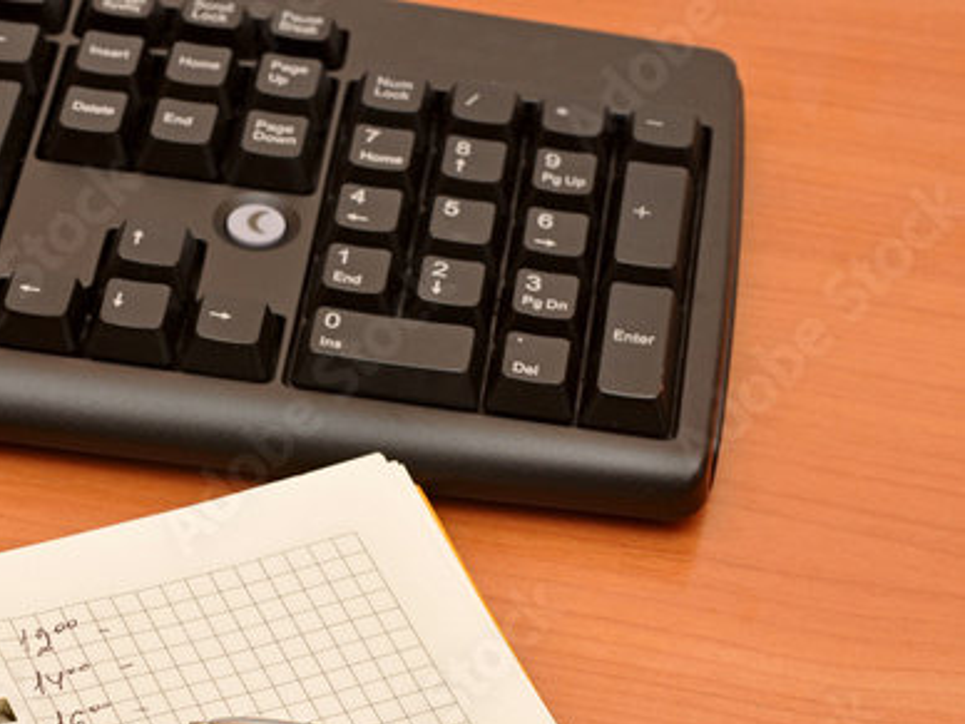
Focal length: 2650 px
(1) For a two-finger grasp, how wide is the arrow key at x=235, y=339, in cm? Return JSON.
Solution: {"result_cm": 1.9}
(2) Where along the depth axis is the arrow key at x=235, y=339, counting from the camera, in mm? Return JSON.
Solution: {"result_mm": 523}
